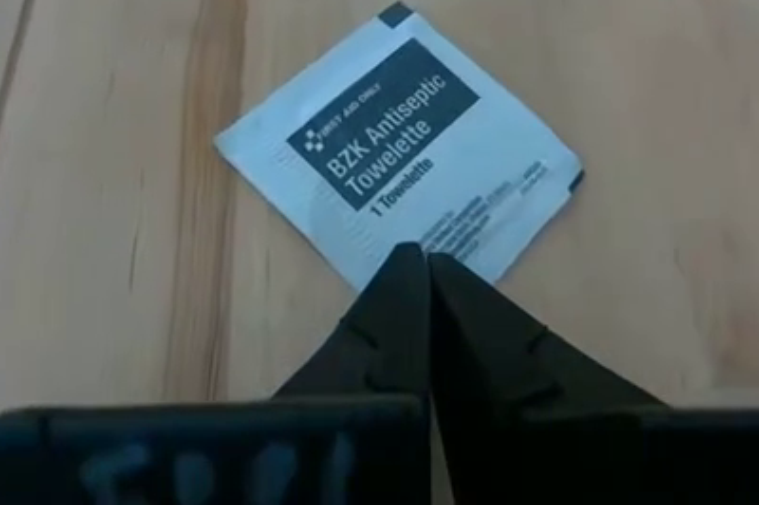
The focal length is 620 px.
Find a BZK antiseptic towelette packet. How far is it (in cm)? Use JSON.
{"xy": [401, 168], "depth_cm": 11.6}
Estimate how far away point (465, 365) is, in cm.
7.6
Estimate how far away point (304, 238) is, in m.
0.107
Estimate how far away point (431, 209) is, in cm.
11.4
